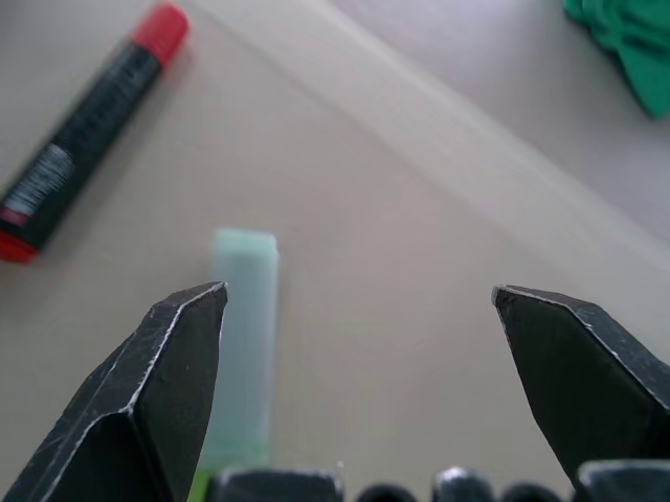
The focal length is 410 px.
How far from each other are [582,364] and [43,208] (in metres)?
0.17

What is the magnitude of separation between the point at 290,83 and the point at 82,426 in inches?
7.01

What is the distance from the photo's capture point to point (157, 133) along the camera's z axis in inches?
7.00

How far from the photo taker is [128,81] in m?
0.17

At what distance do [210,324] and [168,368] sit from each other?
0.083 feet

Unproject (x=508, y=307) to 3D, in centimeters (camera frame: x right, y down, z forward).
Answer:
(4.2, 1.4, 9.8)

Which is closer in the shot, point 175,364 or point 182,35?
point 175,364

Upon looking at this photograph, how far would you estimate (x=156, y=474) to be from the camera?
0.197 ft

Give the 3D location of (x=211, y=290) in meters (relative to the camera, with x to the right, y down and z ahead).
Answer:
(-0.026, 0.009, 0.092)

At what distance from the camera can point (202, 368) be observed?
3.15 inches

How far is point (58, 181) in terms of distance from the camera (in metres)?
0.15

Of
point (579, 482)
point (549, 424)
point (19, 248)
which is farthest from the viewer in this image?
point (19, 248)

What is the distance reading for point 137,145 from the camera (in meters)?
0.17

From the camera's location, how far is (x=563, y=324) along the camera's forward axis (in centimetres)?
7.5

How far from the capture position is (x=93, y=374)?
0.06 metres

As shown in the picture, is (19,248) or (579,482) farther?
(19,248)

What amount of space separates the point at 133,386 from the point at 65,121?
0.14 meters

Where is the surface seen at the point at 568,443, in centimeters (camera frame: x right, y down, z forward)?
(4.3, 3.5, 7.3)

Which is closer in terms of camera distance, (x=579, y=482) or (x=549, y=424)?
(x=579, y=482)

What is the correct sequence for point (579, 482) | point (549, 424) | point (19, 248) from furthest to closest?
point (19, 248), point (549, 424), point (579, 482)

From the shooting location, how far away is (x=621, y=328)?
0.228ft
